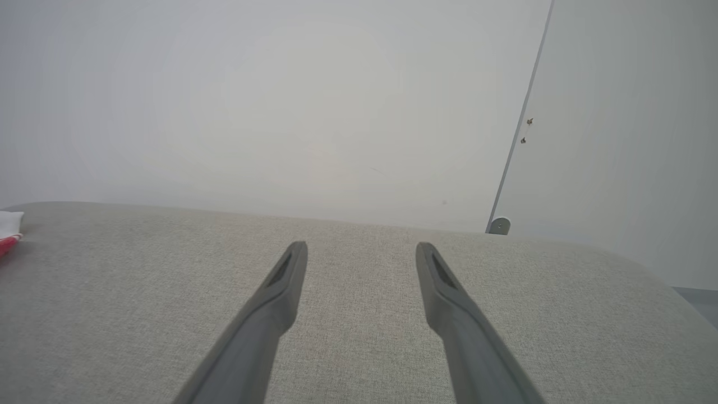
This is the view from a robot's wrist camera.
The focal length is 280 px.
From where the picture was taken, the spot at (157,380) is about 20.1 centimetres away.
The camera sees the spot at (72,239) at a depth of 36.4 centimetres.
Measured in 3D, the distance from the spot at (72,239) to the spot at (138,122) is 30.0 centimetres.
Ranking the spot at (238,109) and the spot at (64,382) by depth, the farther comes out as the spot at (238,109).
